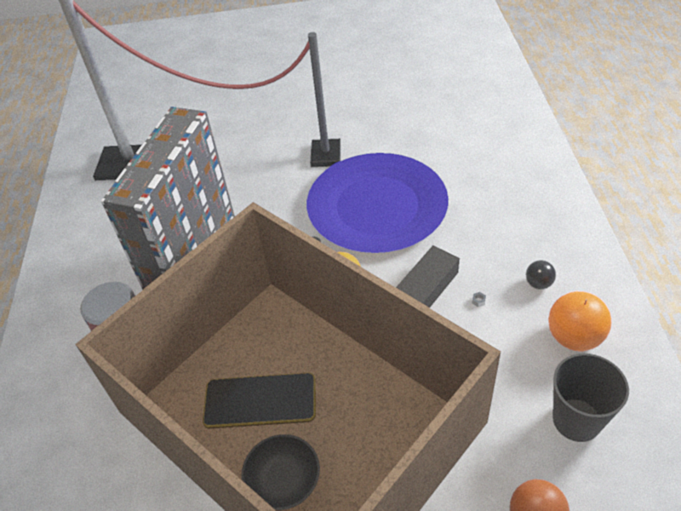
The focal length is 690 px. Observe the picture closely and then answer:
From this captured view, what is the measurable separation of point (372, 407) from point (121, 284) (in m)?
0.39

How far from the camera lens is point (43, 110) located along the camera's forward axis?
253.9cm

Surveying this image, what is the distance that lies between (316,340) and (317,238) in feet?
0.60

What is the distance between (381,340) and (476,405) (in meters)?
0.18

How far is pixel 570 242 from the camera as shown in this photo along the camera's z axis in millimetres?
1090

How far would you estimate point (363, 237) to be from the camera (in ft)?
3.67

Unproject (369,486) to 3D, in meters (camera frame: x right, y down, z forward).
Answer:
(0.035, 0.286, 0.851)

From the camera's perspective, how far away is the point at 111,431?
3.054ft

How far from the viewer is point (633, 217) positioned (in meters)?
1.98

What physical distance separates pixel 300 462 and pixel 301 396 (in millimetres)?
92

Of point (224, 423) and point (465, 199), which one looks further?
point (465, 199)

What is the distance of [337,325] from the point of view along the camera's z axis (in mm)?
1004

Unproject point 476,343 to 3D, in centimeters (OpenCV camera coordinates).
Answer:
(15.4, 10.0, 78.0)

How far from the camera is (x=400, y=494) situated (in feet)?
2.37

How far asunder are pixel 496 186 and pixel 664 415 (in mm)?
464

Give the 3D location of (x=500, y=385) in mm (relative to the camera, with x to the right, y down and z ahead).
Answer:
(217, 176, 933)

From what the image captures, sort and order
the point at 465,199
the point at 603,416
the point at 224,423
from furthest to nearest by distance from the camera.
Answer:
1. the point at 465,199
2. the point at 224,423
3. the point at 603,416

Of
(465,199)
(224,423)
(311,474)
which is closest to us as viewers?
(311,474)

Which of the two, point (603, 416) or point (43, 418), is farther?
point (43, 418)

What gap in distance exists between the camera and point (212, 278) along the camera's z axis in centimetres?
95.2

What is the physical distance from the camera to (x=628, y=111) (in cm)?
228.8

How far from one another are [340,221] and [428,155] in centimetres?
22.6
